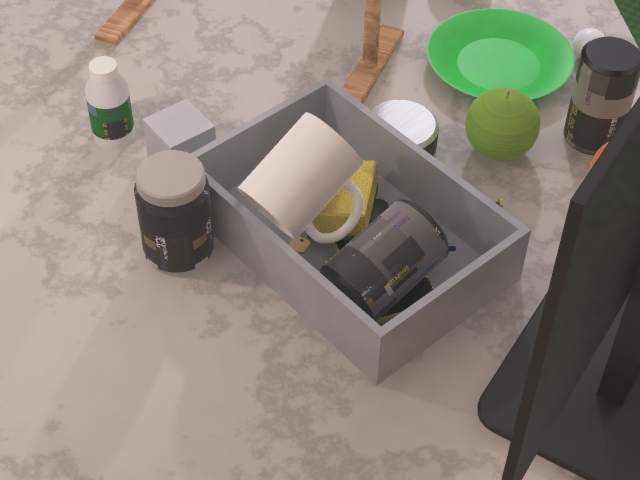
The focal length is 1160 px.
[request] How far from the camera would you say the mug located at column 305, row 179 is? Roughly is fine.
[reply] 1.1 m
[request] What is the depth value of the point at column 45, row 180? Roughly is fine.
[reply] 1.3 m
[request] Depth-wise, which is further back, the plate located at column 500, row 52 or the can located at column 601, row 92?
[reply] the plate
[request] Has the point at column 504, row 197 got more than 1 m of space between it and the camera? (yes/no)
[reply] yes
[request] Camera-to-point at column 137, row 406 range? Roughly is fine.
[reply] 1.1 m
[request] Seen from the camera, which is farther off, the point at column 580, row 123 or the point at column 94, row 453?
[reply] the point at column 580, row 123
[request] Quick one: depth of the point at column 385, row 56? Roughly is fine.
[reply] 1.4 m
